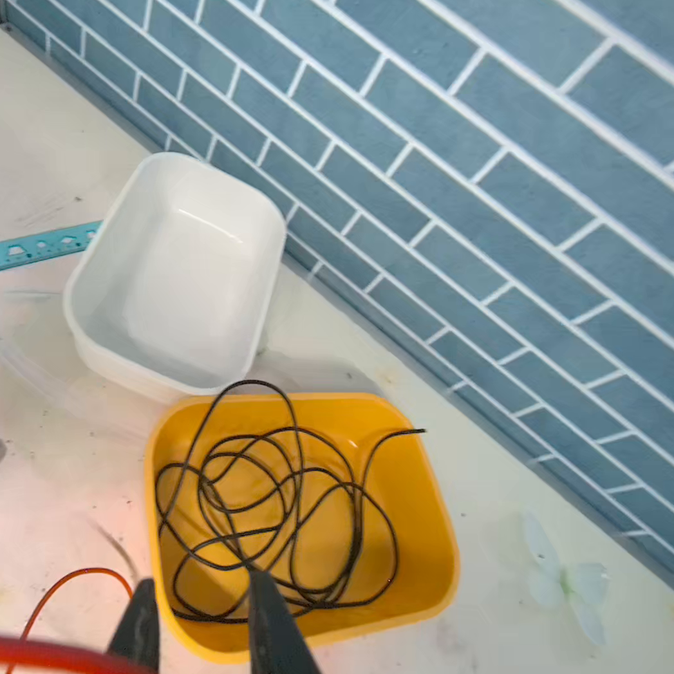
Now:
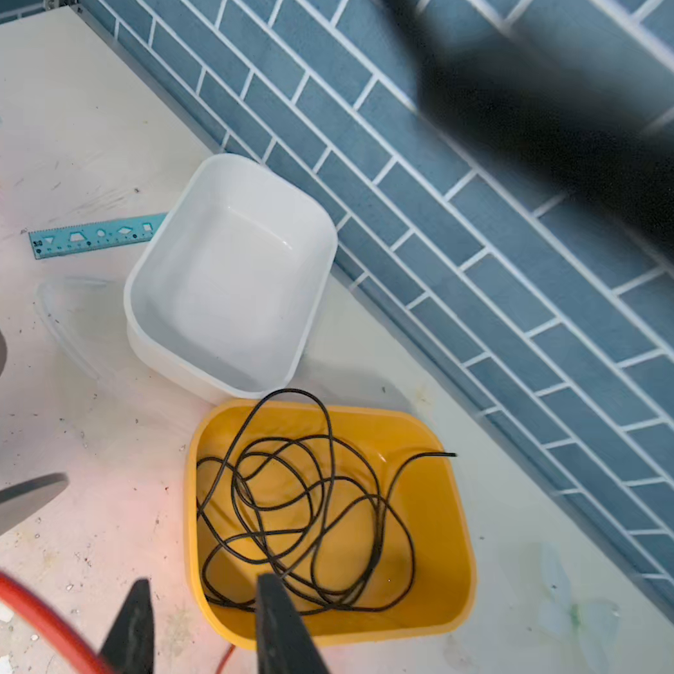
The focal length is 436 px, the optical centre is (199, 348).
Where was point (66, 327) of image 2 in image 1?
[9, 343]
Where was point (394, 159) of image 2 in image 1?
[333, 142]
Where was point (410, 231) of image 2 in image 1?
[357, 213]
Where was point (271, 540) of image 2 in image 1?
[244, 542]
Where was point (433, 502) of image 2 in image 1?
[408, 482]
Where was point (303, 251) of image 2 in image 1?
[253, 244]
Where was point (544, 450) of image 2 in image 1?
[515, 419]
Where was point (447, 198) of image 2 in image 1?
[388, 175]
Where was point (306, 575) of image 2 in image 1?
[284, 575]
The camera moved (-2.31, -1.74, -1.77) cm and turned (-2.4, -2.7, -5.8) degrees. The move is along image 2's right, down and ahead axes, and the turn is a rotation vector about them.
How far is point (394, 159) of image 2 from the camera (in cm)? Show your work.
Match in image 1: (333, 142)
Lens distortion: small, but non-square pixels can throw off triangulation
Estimated depth ~ 44.7 cm
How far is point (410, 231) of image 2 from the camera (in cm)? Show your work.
Match in image 1: (357, 213)
Lens distortion: small, but non-square pixels can throw off triangulation
Estimated depth ~ 47.8 cm
